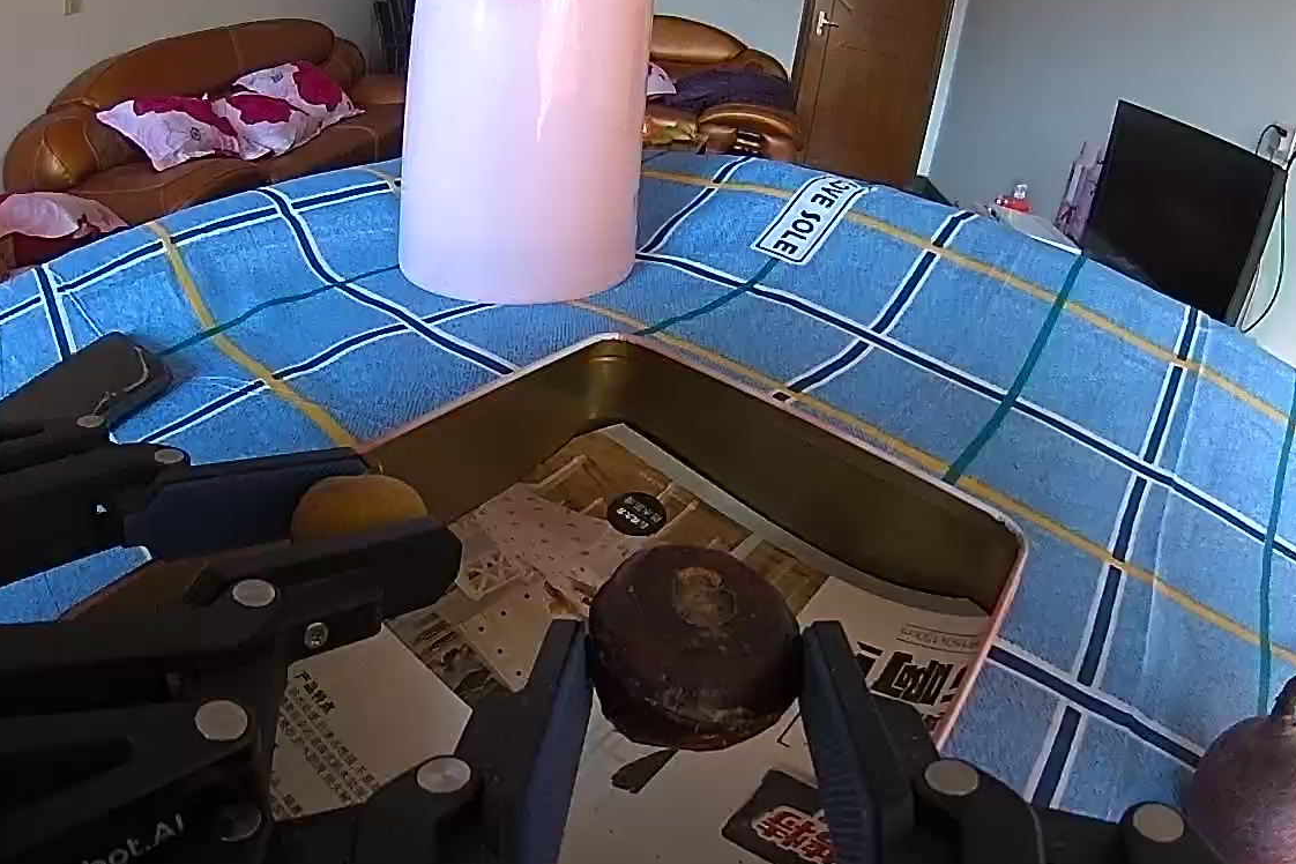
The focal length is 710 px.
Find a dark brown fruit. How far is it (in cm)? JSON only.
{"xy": [697, 660], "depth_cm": 11.0}
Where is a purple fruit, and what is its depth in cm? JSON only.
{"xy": [1236, 811], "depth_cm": 12.4}
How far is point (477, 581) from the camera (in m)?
0.196
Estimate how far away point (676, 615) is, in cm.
11.6
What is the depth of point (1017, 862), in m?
0.059
